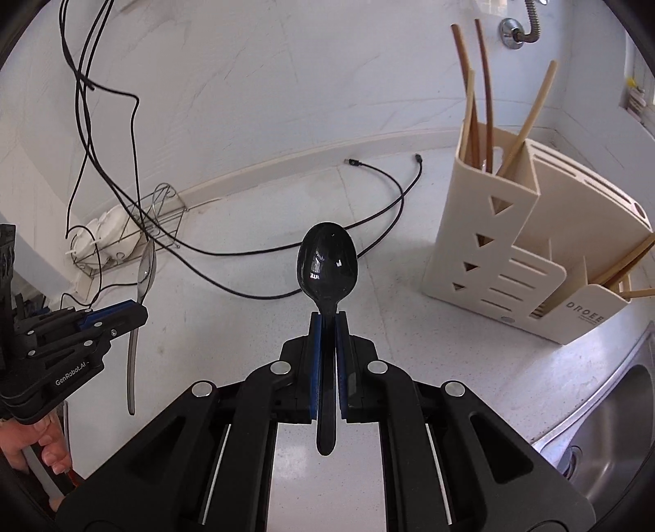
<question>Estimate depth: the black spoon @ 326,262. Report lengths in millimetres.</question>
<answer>131</answer>
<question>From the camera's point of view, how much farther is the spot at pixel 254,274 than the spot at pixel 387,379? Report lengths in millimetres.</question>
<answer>247</answer>
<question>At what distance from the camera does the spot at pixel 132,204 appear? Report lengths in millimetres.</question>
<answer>394</answer>
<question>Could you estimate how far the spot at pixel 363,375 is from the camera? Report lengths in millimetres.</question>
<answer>78</answer>
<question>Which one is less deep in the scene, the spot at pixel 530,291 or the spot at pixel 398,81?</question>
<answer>spot at pixel 530,291</answer>
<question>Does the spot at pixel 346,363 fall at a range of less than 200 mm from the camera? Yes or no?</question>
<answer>yes</answer>
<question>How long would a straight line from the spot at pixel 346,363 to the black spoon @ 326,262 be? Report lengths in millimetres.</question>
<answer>59</answer>
